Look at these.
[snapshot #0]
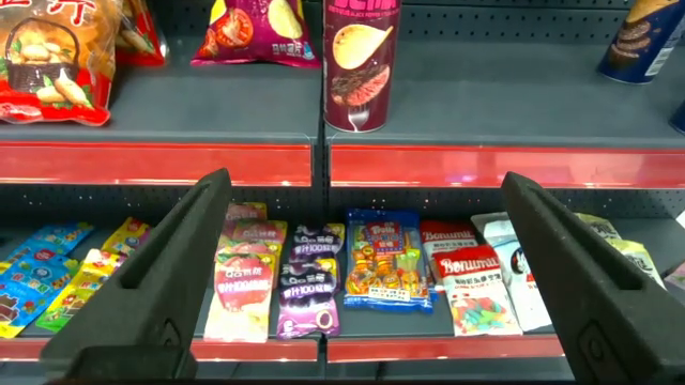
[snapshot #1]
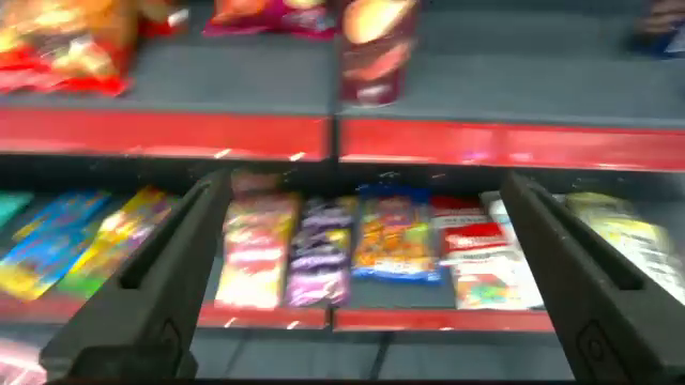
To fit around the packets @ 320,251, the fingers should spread 12 centimetres.
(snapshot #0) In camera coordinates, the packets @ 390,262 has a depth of 68 centimetres.
